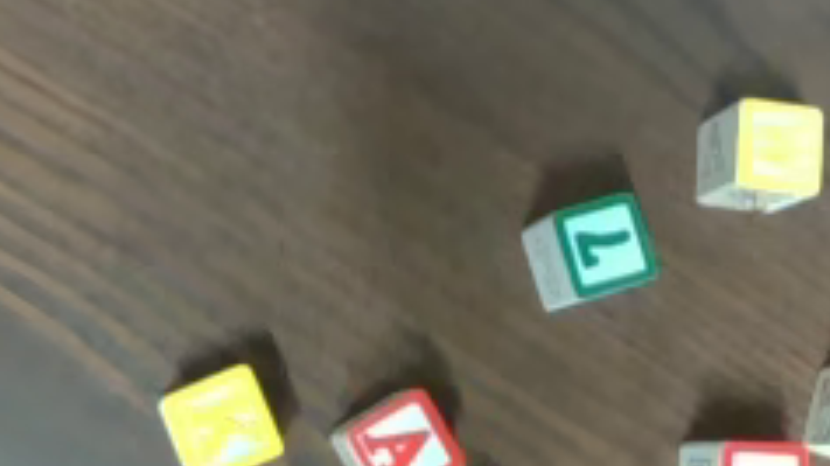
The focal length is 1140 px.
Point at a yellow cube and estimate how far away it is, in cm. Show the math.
Position in the image: (218, 418)
Edges: (177, 445), (267, 406)
Size in the image = sqrt((267 - 177)^2 + (445 - 406)^2) = 98 px
Real size ≈ 3.0 cm
Distance = focal length * real size / size in the image = 1140 * 3.0 / 98 = 34.9 cm
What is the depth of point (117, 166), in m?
0.383
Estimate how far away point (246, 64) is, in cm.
39.2
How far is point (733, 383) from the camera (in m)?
0.402
